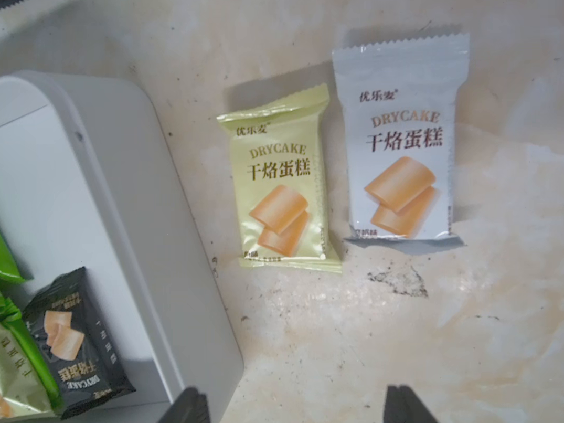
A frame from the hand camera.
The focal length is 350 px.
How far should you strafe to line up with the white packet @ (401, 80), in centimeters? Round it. right by 4 cm
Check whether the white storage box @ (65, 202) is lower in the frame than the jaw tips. no
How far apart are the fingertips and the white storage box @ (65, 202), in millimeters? 184 mm
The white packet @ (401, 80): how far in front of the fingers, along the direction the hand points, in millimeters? 88 mm
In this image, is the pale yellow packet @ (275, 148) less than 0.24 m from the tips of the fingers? yes
